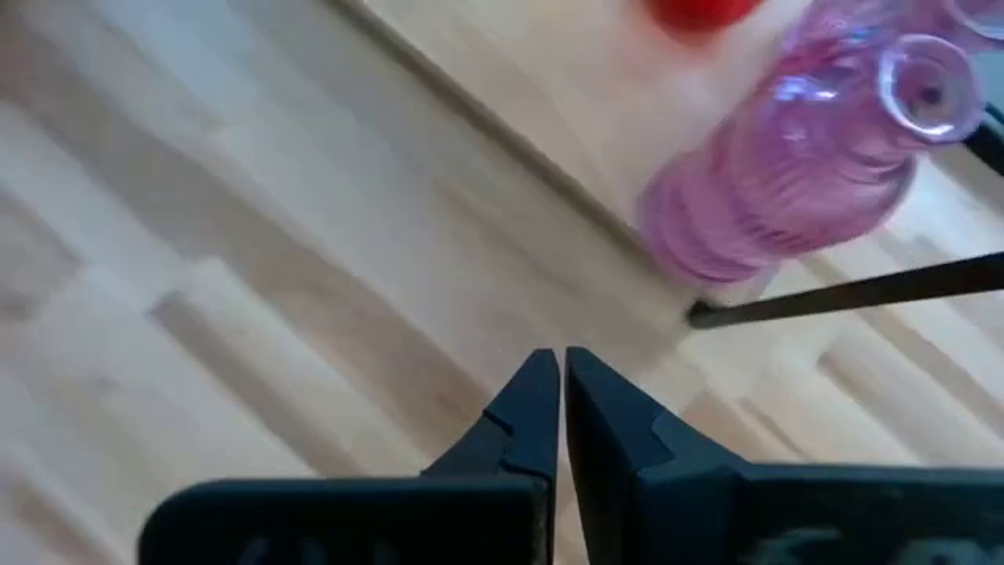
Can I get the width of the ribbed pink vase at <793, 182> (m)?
0.062 metres

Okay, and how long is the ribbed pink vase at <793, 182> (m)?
0.130 metres

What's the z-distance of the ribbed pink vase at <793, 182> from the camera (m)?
0.163 metres

